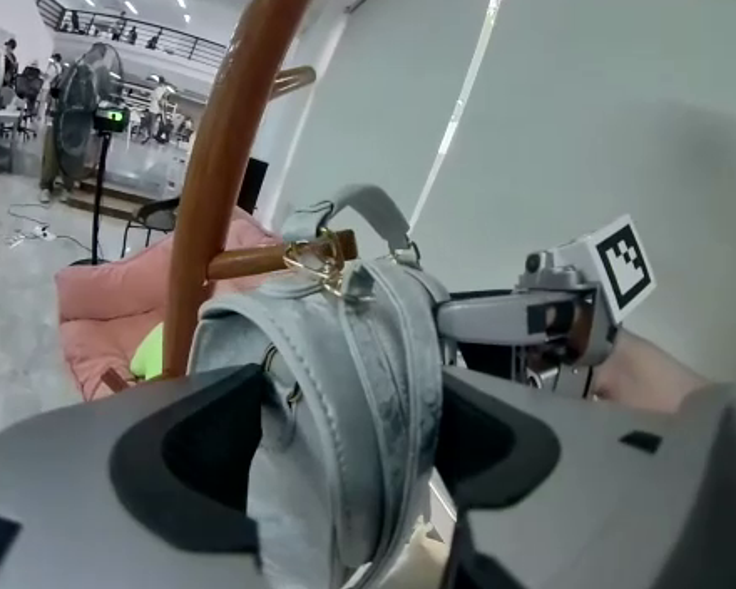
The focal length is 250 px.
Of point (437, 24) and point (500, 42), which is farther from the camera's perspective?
point (437, 24)

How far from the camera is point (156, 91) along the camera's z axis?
9.223ft

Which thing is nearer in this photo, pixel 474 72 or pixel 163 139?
pixel 474 72

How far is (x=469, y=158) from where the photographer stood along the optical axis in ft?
1.763

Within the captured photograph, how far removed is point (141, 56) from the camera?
2.151 meters

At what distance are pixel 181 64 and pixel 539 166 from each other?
5.785 metres

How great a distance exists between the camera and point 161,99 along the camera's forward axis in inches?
116.59

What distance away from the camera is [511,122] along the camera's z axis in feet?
1.451

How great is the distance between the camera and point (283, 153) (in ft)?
6.105

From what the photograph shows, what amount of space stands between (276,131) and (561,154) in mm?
2181

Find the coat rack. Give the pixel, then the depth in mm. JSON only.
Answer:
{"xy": [245, 102], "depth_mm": 94}

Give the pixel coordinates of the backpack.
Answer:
[345, 389]

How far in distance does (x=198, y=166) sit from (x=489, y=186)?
0.555m

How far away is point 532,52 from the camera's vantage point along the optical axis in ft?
1.206

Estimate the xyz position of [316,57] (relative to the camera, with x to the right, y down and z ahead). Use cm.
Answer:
(-39.3, -198.3, 151.8)

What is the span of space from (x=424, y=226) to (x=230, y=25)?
5.161 metres

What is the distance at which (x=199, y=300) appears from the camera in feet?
0.449

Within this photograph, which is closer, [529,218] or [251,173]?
[529,218]

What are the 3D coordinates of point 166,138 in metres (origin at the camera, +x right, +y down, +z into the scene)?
(-4.048, -3.009, 3.472)
